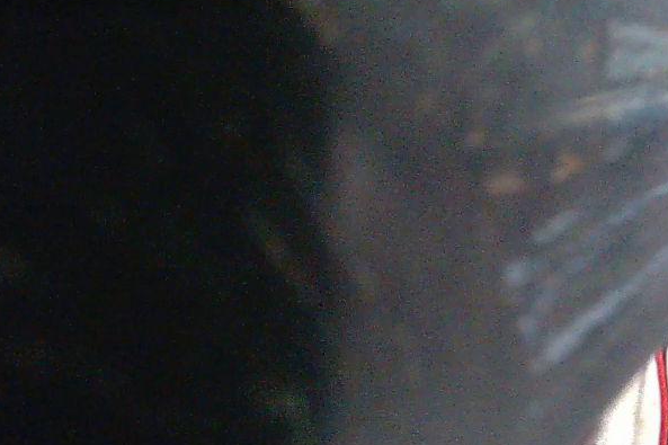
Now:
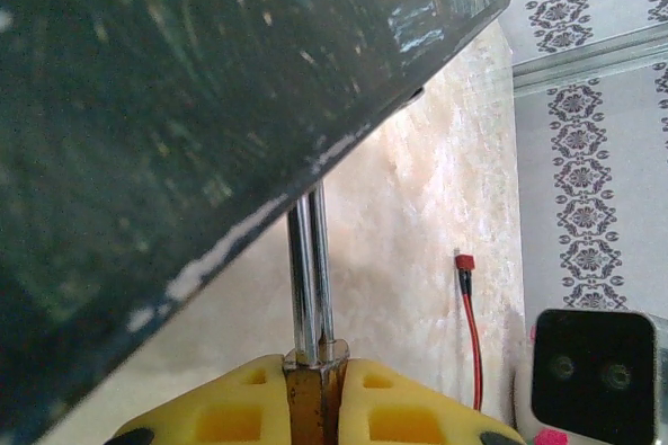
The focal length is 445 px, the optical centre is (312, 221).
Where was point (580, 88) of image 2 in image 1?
out of view
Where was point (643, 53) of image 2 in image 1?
out of view
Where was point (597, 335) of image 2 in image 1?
out of view
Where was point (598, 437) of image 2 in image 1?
out of view
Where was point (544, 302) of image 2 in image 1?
out of view
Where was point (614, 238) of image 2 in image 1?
out of view
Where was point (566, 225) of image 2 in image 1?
out of view
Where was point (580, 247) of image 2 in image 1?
out of view
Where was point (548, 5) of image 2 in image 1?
out of view
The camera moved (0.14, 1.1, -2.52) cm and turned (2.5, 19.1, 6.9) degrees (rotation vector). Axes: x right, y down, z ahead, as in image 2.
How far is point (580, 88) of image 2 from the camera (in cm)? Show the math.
In image 1: out of view, so can't triangulate
Depth ≈ 66.2 cm
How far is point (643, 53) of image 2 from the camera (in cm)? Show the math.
In image 1: out of view, so can't triangulate
Depth ≈ 61.3 cm
